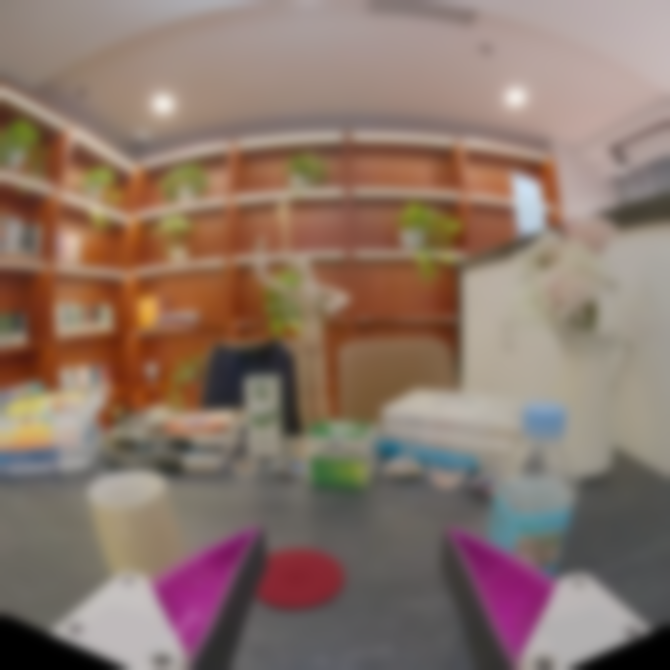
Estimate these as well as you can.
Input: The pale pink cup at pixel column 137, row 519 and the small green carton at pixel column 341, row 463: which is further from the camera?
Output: The small green carton
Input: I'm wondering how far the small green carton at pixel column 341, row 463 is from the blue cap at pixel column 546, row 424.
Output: 12.5 inches
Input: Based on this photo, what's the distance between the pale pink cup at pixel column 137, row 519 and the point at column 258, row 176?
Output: 106.6 inches
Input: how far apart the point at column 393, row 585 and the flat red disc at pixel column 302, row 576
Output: 3.3 inches
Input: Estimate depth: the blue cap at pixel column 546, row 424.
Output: 8.4 inches
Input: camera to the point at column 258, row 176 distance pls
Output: 101.9 inches
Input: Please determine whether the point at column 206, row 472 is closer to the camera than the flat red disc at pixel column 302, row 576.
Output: No
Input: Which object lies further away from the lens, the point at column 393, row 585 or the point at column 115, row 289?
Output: The point at column 115, row 289
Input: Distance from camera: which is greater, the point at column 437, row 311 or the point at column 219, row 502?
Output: The point at column 437, row 311
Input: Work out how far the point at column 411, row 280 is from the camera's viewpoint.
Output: 103.3 inches
